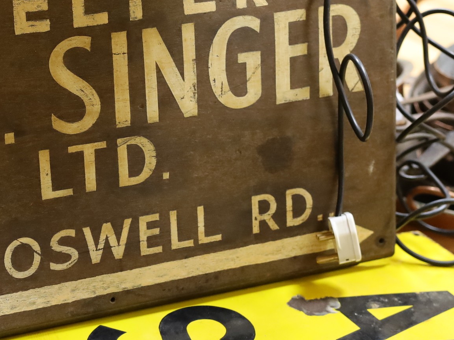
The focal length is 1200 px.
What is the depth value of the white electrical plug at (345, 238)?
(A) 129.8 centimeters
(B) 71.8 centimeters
(A)

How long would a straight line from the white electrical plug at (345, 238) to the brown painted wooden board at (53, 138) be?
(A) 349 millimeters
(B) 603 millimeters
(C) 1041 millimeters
(A)

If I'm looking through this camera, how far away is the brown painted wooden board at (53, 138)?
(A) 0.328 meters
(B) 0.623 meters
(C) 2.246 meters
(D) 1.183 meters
(D)

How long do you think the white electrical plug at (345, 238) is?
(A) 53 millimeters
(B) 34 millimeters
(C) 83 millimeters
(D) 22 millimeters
(A)

